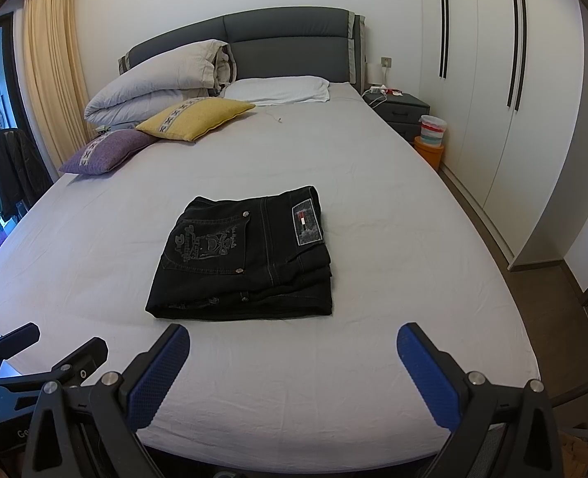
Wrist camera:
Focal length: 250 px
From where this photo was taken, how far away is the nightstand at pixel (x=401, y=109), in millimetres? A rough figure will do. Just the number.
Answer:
1642
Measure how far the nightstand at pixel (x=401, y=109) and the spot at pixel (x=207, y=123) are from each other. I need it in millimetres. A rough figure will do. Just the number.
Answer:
1467
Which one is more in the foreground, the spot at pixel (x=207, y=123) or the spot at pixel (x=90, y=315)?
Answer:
spot at pixel (x=90, y=315)
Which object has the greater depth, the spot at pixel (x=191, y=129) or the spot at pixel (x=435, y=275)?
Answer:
spot at pixel (x=191, y=129)
